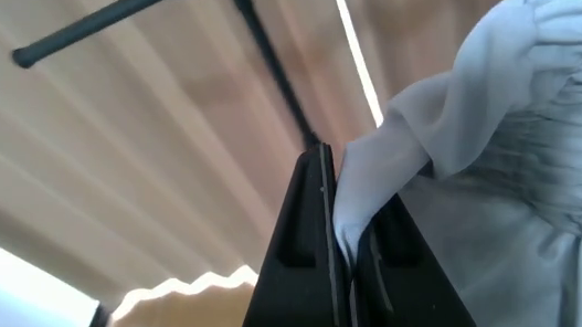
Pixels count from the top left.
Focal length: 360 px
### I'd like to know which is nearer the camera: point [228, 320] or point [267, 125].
Should be point [267, 125].

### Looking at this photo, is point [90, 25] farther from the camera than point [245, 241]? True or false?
False.

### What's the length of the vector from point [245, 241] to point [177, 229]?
23.8 cm or so.

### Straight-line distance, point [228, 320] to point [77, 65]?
Somewhere around 104.1 cm.

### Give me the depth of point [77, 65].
It's roughly 82.1 cm from the lens.

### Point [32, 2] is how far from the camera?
74.7 cm, roughly.

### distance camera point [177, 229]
It's roughly 125.8 cm from the lens.

